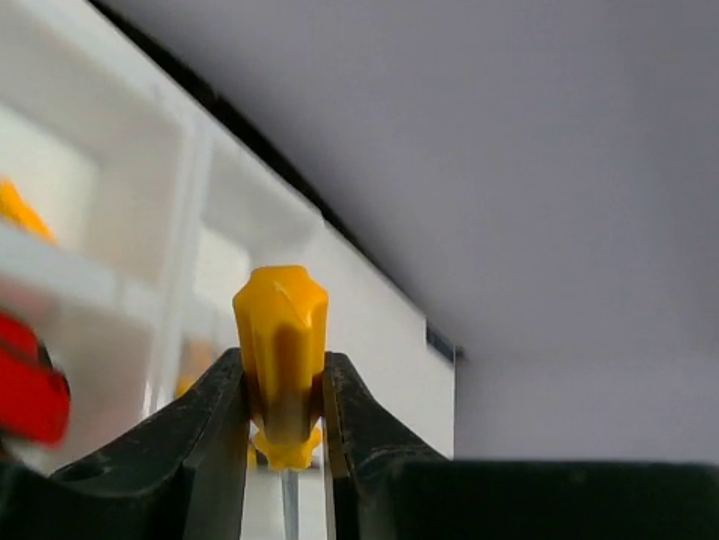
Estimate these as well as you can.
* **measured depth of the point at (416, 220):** 640 mm
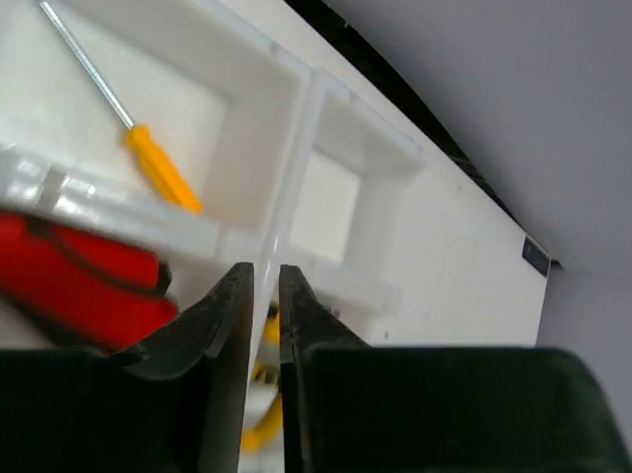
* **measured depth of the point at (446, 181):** 553 mm
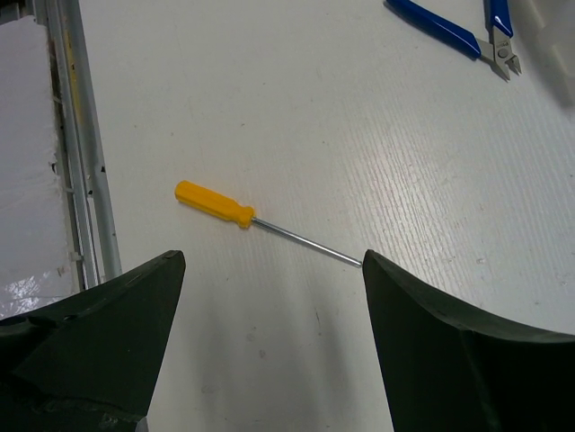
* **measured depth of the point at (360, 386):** 261 mm
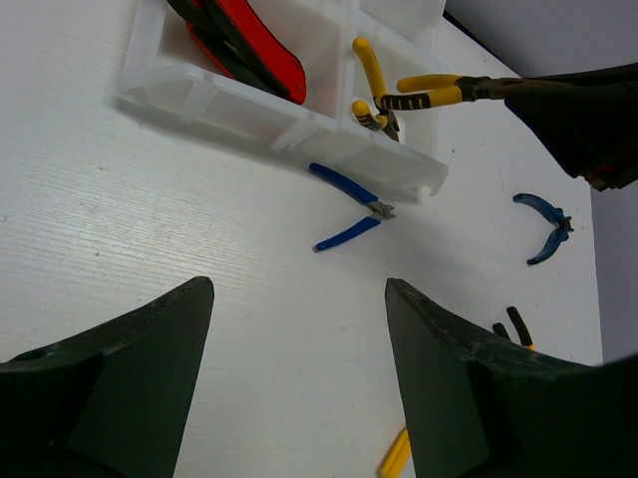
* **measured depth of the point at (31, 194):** 285 mm
